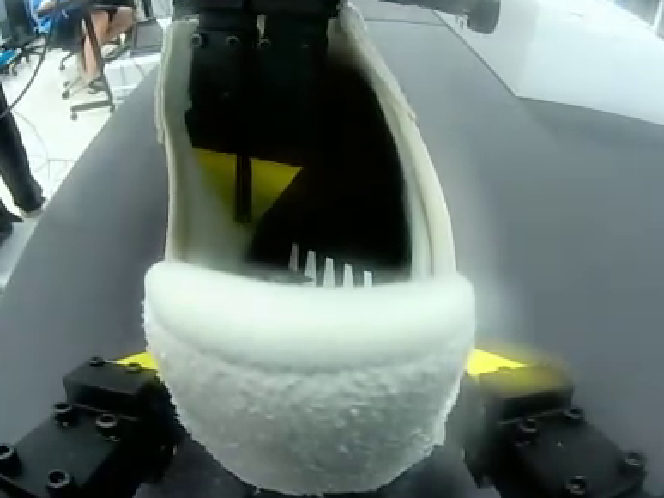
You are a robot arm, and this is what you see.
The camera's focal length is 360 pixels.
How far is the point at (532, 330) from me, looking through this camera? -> approximately 15.3 cm
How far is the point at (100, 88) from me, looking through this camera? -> approximately 182.7 cm
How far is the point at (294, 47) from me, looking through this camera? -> approximately 10.0 cm
